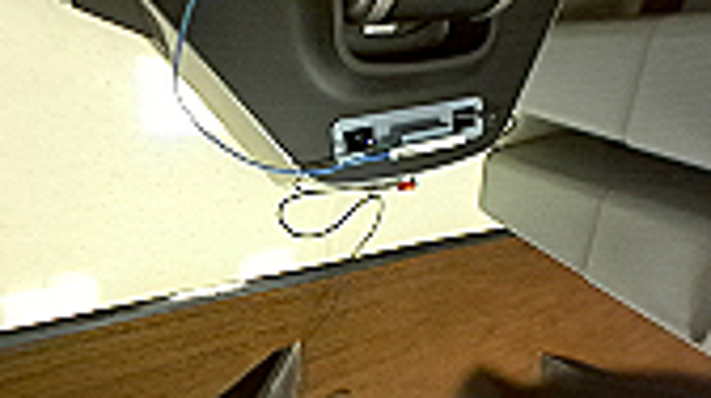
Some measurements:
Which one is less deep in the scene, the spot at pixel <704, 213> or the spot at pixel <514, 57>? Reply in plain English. The spot at pixel <514, 57> is the nearer one.
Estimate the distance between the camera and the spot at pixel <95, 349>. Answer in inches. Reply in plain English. Close to 29.4 in.
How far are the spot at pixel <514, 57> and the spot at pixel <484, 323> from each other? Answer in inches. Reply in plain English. 39.7 in
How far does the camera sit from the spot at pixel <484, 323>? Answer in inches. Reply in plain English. Estimated at 51.0 in.
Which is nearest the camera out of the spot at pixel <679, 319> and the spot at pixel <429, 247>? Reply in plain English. Closer: the spot at pixel <679, 319>
